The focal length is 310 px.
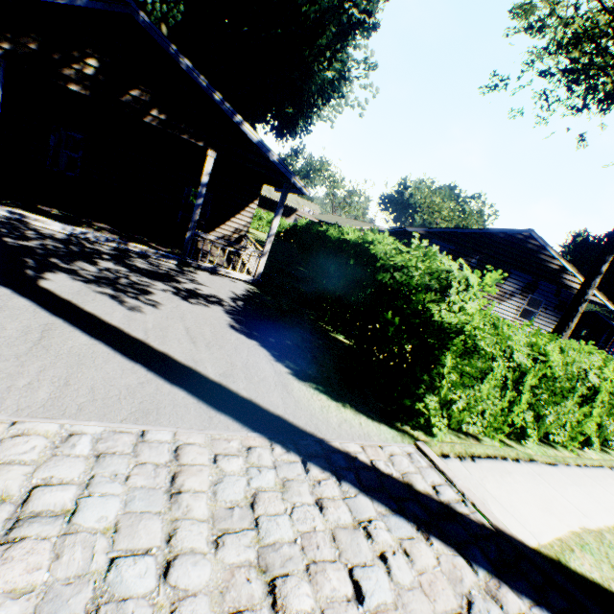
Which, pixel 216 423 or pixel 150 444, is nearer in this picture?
pixel 150 444

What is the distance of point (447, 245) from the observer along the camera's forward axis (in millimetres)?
17938

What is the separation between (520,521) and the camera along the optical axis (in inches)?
155

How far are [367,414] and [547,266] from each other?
60.1 feet

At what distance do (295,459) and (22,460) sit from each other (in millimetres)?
2520

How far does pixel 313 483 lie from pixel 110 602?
1975 mm

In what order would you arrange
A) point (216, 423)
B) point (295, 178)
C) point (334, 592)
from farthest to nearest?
point (295, 178), point (216, 423), point (334, 592)

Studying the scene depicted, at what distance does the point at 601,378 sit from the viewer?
6.48 m

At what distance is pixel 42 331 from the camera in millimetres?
4199

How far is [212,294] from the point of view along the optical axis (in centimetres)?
834

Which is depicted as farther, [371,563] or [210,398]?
[210,398]

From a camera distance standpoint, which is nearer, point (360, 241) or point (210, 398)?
point (210, 398)

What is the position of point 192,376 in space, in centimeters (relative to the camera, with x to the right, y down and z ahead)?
(-167, 101, 448)

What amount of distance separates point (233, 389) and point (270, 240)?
7.07 m

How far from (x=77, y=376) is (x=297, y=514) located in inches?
117

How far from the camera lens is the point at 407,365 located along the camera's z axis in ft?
18.3

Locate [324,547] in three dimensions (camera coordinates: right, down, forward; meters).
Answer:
(0.16, 2.12, 2.71)

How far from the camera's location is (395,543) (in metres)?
3.01

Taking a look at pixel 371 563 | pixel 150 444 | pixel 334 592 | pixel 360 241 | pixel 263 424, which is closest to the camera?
pixel 334 592

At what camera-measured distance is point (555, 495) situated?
4.84 meters

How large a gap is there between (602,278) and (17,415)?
268ft

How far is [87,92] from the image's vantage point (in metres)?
7.85

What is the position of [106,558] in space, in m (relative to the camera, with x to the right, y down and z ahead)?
(-1.36, 1.70, 2.08)
